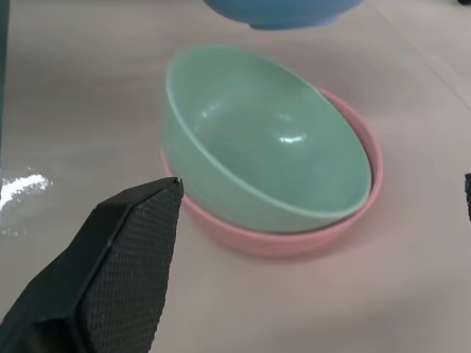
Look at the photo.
how wide would u say the green bowl located at x=263, y=152 is
Report lengths in mm. No need to be exact. 116 millimeters wide.
Estimate how far from the lens the green bowl located at x=263, y=152 is. Report lengths in mm. No need to be exact. I'd say 287 millimeters.
How far are the pink bowl located at x=244, y=241 and the green bowl located at x=263, y=152 from each other, in mm? No need to be exact. Roughly 79 millimeters.
